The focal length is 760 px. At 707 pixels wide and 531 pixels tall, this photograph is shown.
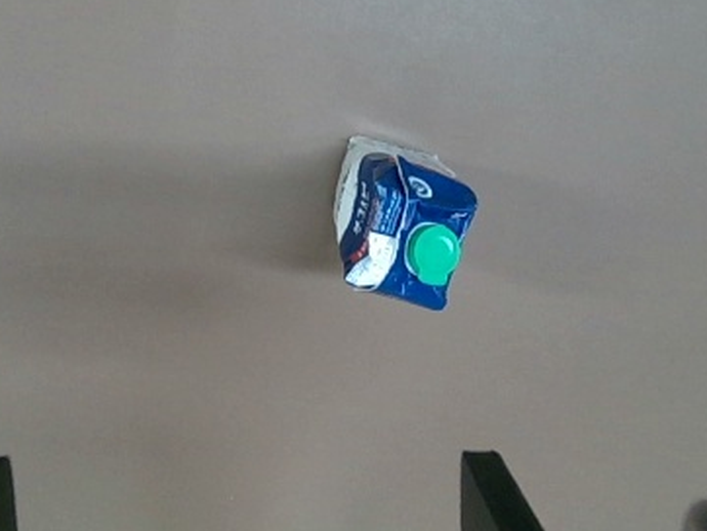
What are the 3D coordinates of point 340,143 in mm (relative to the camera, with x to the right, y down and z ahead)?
(-11, -103, 630)

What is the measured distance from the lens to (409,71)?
0.62m

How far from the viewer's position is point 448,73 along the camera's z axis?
0.62 m

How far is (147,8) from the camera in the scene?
58.8 cm

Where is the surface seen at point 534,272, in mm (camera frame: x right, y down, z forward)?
(154, 4, 670)

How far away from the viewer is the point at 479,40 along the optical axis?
2.015 feet

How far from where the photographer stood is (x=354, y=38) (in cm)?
60.7

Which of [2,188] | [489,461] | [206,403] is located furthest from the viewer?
[206,403]

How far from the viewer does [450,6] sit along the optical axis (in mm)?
605

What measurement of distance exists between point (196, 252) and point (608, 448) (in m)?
0.41

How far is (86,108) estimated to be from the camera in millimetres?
606

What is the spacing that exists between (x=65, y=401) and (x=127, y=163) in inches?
8.89

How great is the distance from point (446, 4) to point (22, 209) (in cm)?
39.6

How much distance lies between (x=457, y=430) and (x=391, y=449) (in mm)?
62

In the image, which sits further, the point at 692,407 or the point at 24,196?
the point at 692,407

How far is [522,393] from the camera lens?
699 millimetres

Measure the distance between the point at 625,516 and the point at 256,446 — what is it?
0.34 metres

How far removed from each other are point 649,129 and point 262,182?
326 millimetres

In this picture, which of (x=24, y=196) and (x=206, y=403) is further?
(x=206, y=403)

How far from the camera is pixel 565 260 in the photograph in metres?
0.67

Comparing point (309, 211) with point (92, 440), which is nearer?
point (309, 211)

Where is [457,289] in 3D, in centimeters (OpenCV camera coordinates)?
(8.9, 2.0, 67.0)

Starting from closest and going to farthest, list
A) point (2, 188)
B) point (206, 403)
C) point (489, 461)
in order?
1. point (489, 461)
2. point (2, 188)
3. point (206, 403)
